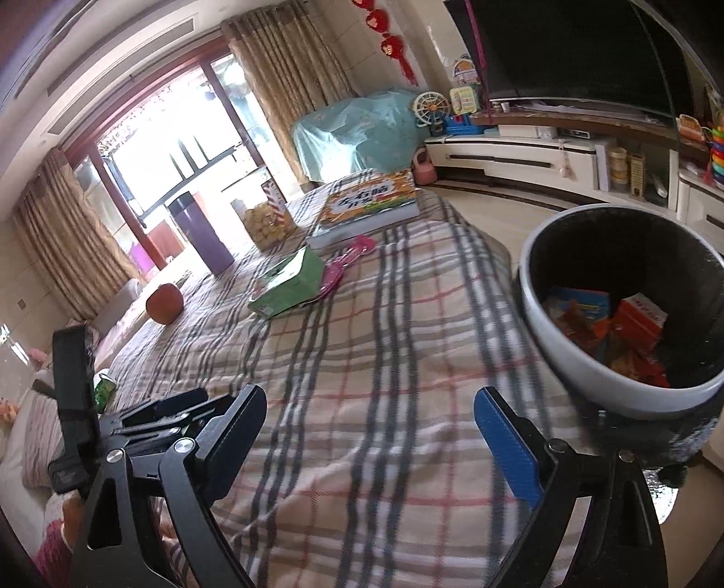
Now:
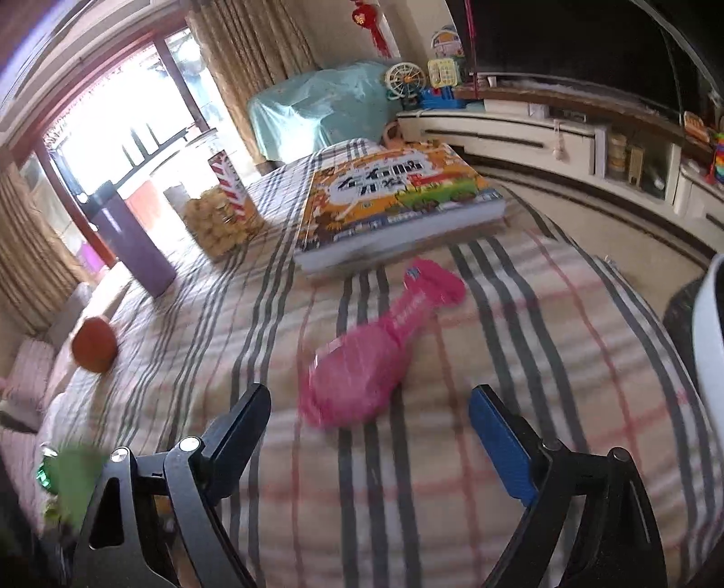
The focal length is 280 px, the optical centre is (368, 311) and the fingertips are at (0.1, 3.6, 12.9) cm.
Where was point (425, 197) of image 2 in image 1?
[377, 207]
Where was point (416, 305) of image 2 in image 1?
[352, 253]
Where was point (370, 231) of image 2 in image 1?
[345, 225]
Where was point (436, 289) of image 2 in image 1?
[363, 247]
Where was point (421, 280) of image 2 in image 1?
[358, 243]
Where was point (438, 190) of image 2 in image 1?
[386, 202]
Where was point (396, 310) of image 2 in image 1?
[344, 256]
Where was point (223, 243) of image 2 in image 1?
[269, 238]
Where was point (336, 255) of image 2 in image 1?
[328, 239]
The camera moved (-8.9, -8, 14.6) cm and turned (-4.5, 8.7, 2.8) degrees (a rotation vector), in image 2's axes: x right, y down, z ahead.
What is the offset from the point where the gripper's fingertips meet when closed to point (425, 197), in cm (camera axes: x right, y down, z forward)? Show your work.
Match in image 1: (377, 207)
Lens distortion: small
Without the rotation = (377, 207) rotated by (4.5, -8.7, -2.8) degrees = (328, 181)
Parallax in x = 328 - 425 = -97 px
Pixels from centre = 328 - 368 = -40 px
Depth = (focal length * move right - pixels from centre * move ahead) / parallax = (280 * (-8.9) - (-40) * 14.6) / (-97) = (-2492 - (-584)) / (-97) = -1908 / (-97) = 19.7 cm
Right of the camera: about 4.3 cm
Down from the camera: about -8.6 cm
From the fingertips = (right, down, depth) - fingertips = (4.3, -8.6, 19.7) - (0.1, 3.6, 12.9) = (4.2, -12.2, 6.8) cm
Would closing now pinch that exact spot? no
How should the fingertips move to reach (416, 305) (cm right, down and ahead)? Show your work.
Match in image 1: (352, 253)
Lens distortion: small
Without the rotation = (352, 253) rotated by (4.5, -8.7, -2.8) degrees = (304, 230)
Parallax in x = 304 - 416 = -112 px
Pixels from centre = 304 - 368 = -64 px
Depth = (focal length * move right - pixels from centre * move ahead) / parallax = (280 * (-8.9) - (-64) * 14.6) / (-112) = (-2492 - (-934.4)) / (-112) = -1557.6 / (-112) = 13.9 cm
Right of the camera = (x - centre x) * depth / focal length = (416 - 368) * 13.9 / 280 = 2.4 cm
Down from the camera = (y - centre y) * depth / focal length = (305 - 311) * 13.9 / 280 = -0.3 cm
From the fingertips = (right, down, depth) - fingertips = (2.4, -0.3, 13.9) - (0.1, 3.6, 12.9) = (2.3, -3.9, 1.0) cm
Would closing now pinch that exact spot? no
